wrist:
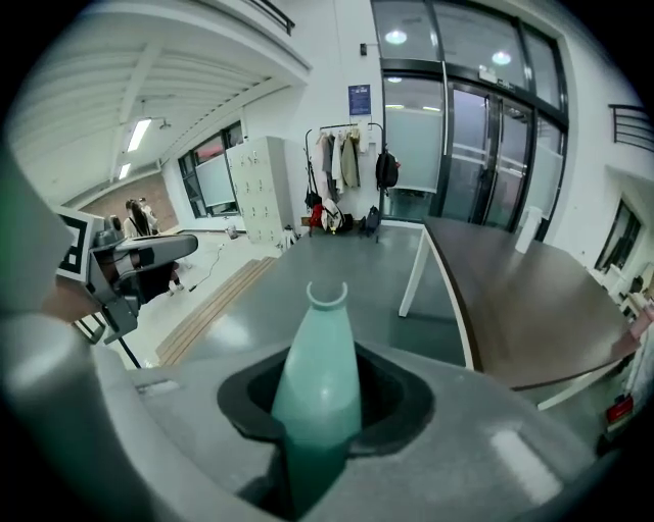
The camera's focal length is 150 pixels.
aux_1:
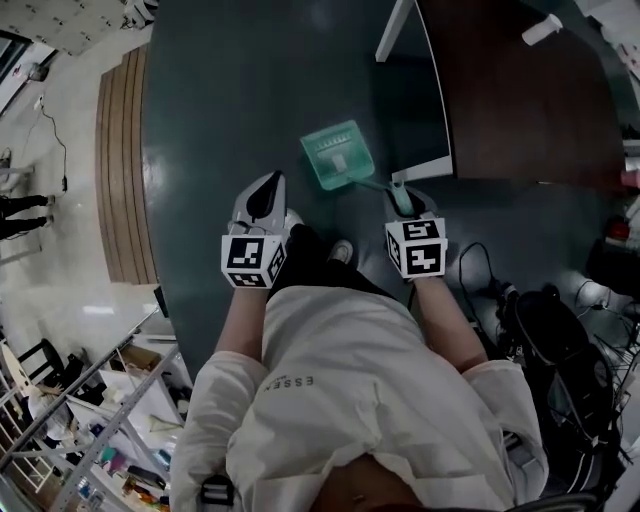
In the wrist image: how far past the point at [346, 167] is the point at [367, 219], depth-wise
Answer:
About 0.48 m.
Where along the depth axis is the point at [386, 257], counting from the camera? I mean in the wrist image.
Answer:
About 1.77 m.
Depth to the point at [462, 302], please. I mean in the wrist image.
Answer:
About 0.26 m.
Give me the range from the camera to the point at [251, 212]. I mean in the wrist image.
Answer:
About 2.53 m.
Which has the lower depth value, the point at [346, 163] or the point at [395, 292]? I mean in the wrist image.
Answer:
The point at [395, 292].
